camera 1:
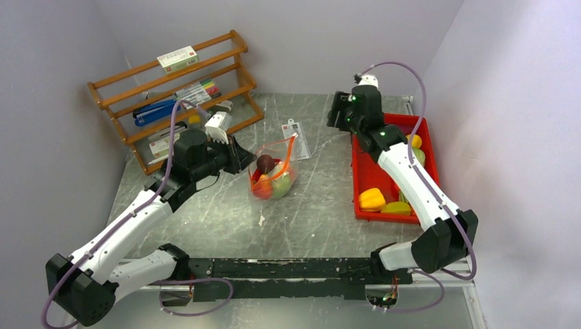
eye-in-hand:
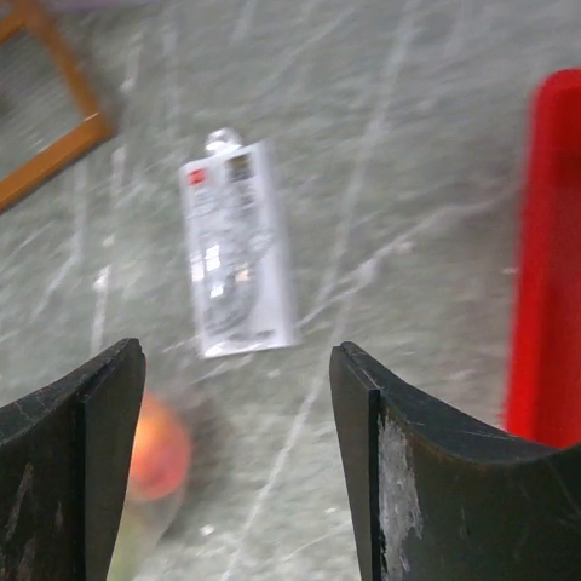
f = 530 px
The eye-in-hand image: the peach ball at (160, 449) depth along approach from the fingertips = 6.9 centimeters
